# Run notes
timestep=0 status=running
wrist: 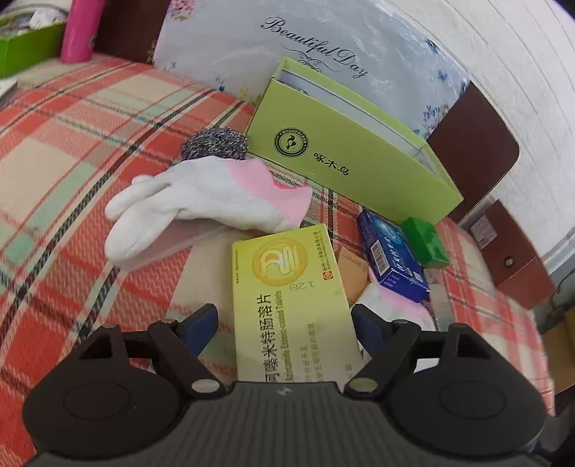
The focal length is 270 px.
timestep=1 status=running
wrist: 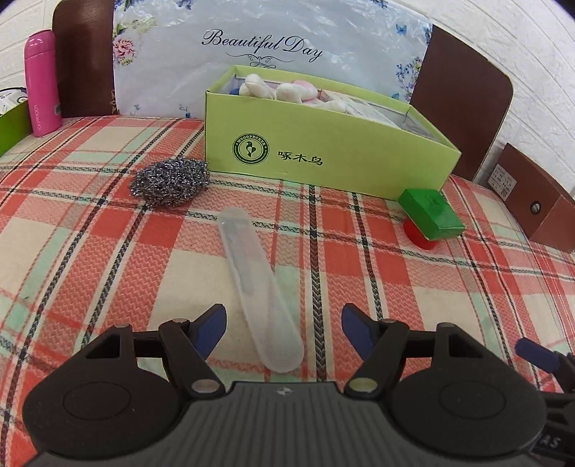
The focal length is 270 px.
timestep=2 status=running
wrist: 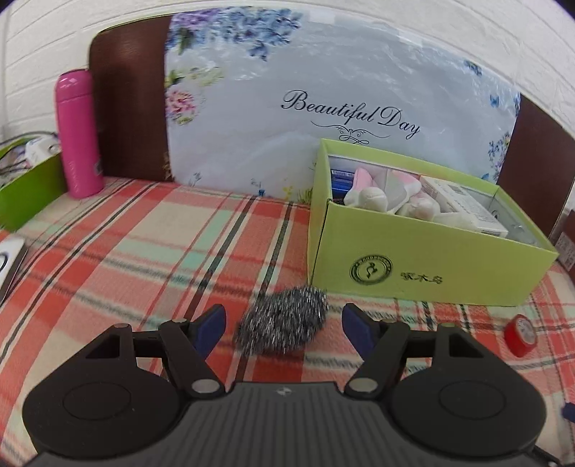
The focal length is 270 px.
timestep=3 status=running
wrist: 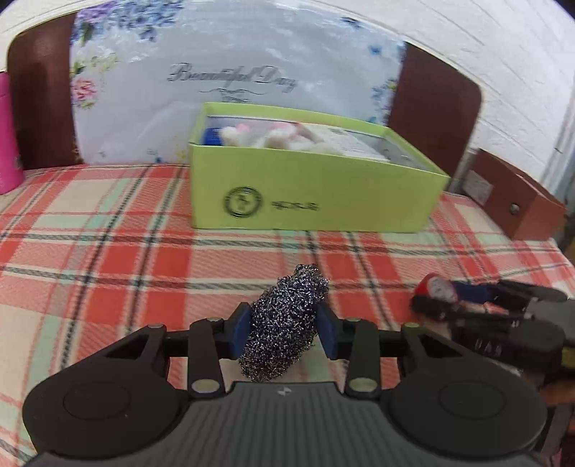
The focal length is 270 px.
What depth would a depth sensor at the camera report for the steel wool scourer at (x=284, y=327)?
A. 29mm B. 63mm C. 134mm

C

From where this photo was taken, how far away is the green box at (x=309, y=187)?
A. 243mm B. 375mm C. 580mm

A

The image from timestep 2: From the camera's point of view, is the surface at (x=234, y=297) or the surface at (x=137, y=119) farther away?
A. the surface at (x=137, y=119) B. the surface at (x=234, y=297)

A

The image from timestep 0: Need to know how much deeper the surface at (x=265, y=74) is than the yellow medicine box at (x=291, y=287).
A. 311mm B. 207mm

B

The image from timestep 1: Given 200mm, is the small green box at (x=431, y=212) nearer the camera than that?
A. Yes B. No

B

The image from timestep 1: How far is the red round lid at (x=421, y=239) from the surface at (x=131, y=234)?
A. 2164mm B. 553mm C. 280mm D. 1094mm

C

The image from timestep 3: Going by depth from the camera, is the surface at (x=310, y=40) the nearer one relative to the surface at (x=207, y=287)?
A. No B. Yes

A

